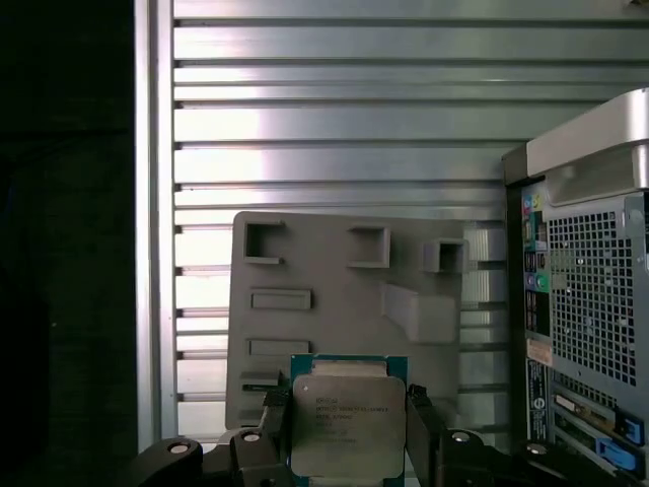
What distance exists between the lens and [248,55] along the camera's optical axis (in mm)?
387

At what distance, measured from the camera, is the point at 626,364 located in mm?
253

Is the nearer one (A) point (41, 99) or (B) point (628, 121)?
(B) point (628, 121)

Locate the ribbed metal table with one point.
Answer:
(335, 121)

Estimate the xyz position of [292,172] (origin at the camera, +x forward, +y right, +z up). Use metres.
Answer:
(0.386, -0.029, 0.071)

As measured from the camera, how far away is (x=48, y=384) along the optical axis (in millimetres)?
1166

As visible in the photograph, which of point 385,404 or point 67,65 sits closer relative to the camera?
point 385,404

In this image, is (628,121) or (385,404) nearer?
(385,404)

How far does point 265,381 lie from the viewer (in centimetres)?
35.2

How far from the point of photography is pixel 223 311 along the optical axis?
38.2cm

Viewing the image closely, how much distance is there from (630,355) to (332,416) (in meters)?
0.215

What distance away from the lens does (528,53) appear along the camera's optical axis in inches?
15.57

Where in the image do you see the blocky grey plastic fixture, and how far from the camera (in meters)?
(335, 294), 0.378 meters

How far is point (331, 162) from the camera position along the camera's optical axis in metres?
0.387

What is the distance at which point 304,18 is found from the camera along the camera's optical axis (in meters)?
0.389

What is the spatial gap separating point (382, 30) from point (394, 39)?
14 millimetres

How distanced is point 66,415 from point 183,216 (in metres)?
1.127

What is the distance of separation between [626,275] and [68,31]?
1489 millimetres

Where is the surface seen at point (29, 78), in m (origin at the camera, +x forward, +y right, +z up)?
(1.181, -0.869, 0.502)
